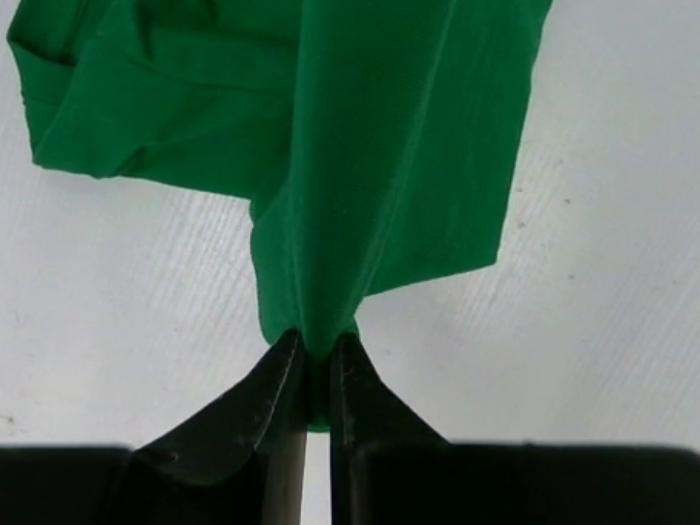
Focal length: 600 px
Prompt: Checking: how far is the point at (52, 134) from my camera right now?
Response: Depth: 26.8cm.

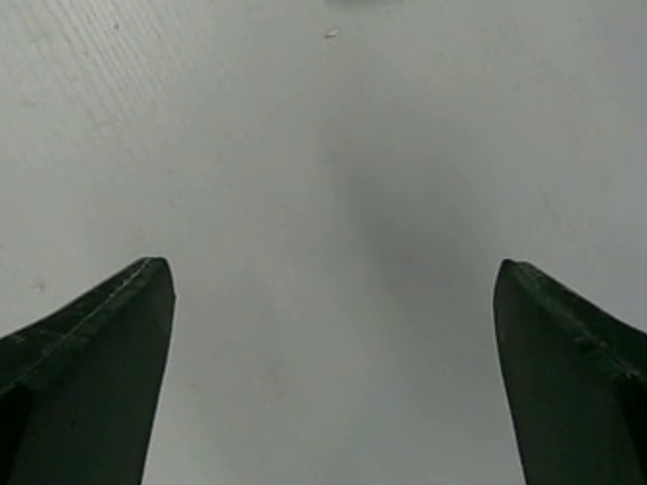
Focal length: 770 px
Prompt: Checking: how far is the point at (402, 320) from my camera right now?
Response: Depth: 26.5cm.

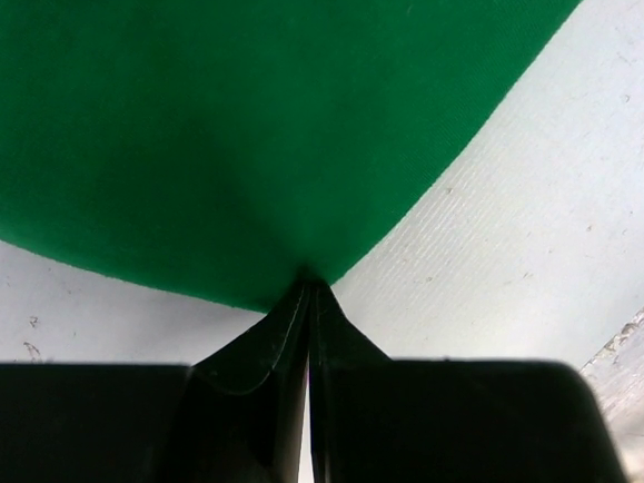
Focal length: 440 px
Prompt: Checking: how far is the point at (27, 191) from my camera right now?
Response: Depth: 11.2cm.

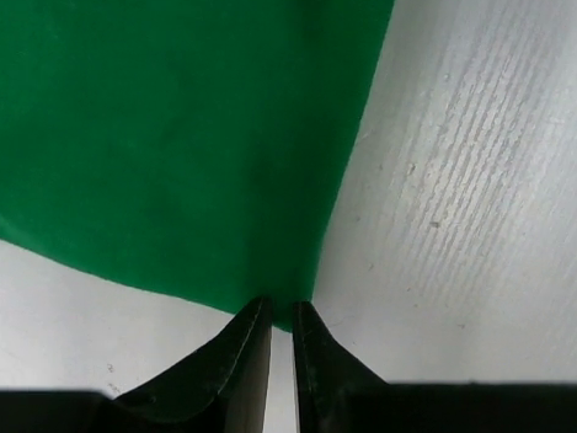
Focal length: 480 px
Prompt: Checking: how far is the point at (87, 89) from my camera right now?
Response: Depth: 14.4cm.

